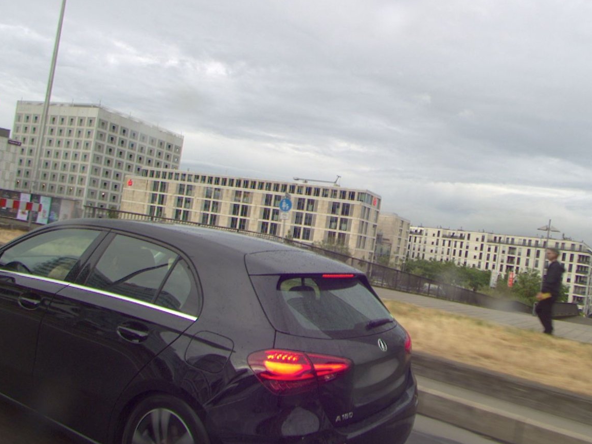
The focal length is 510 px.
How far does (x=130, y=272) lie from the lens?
300 centimetres

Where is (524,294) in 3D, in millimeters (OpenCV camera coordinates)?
(33484, 10182, 71628)

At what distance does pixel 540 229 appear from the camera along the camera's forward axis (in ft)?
110

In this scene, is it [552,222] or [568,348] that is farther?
[552,222]

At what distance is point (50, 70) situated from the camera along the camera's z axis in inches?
711

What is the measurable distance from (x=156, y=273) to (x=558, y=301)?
8.20 metres

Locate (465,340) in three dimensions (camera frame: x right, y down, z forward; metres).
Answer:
(2.22, 1.50, 6.45)

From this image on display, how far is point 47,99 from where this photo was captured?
715 inches

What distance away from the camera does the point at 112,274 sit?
3294 mm

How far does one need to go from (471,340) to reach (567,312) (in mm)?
39468

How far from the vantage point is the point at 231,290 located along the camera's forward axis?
376 cm

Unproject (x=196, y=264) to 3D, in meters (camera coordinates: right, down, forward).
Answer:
(-0.56, 0.23, 2.91)

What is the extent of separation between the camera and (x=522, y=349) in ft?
21.5

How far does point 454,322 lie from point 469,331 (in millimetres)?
1014

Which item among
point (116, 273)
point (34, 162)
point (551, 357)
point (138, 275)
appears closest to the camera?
point (138, 275)

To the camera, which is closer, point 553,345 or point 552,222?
point 553,345

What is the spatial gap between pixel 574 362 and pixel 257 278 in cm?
526

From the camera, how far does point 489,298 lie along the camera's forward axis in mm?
50878

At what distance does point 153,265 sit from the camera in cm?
286

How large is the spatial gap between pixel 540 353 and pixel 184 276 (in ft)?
17.7

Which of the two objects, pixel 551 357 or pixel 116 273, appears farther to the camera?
pixel 551 357

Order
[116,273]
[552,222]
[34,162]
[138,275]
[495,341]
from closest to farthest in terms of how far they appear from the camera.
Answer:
[138,275]
[116,273]
[495,341]
[34,162]
[552,222]

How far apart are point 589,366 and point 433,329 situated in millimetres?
1955
